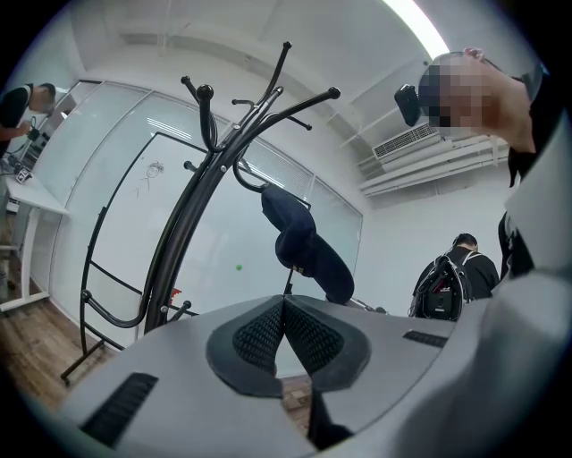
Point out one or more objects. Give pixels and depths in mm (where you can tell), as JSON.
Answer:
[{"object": "stand", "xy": [207, 169], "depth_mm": 194}, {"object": "cap", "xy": [303, 246], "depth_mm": 222}, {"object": "backpack", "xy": [446, 287]}]

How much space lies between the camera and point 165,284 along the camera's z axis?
143 millimetres

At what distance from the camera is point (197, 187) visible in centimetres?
18.5

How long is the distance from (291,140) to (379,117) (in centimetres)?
143.1

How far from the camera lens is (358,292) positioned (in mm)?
1699

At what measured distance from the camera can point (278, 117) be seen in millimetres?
190

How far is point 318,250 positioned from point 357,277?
204.3 centimetres

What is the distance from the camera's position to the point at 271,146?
133.7 centimetres

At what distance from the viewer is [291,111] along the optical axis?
0.596 feet

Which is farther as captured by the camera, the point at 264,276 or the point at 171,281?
the point at 264,276

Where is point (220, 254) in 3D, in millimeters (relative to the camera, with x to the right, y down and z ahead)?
(-332, 133, 647)

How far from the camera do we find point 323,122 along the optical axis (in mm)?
1849

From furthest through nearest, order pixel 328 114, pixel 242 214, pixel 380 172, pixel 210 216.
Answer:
pixel 380 172
pixel 328 114
pixel 242 214
pixel 210 216

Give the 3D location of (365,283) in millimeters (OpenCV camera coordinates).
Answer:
(1156, 786, 1701)

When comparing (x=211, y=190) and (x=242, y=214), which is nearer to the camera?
(x=211, y=190)

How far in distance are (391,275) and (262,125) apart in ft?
6.917

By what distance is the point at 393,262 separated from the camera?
5.034 ft

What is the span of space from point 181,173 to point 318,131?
1942 mm
